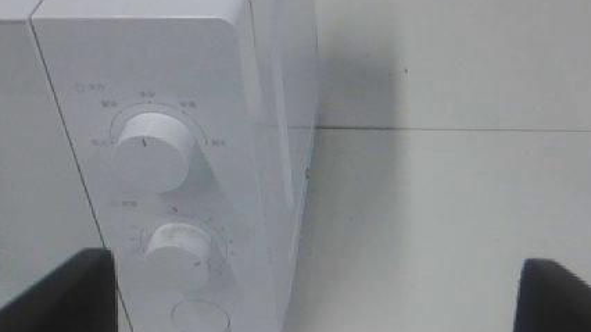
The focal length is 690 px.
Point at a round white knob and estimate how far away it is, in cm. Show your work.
Pixel: (153, 147)
Edges: (141, 188), (166, 114)
Span in the image = √((166 - 141)² + (188 - 114)²) = 78 px
Physical span ≈ 3.9 cm
Distance from the camera = focal length × physical span / span in the image = 690 × 3.9 / 78 = 34.5 cm
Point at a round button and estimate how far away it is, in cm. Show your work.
Pixel: (200, 320)
Edges: (172, 320), (229, 320)
Span in the image = 229 - 172 = 57 px
Physical span ≈ 3.5 cm
Distance from the camera = focal length × physical span / span in the image = 690 × 3.5 / 57 = 42.4 cm
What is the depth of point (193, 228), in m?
0.369
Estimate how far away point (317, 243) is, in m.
0.517
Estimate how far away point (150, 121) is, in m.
0.324
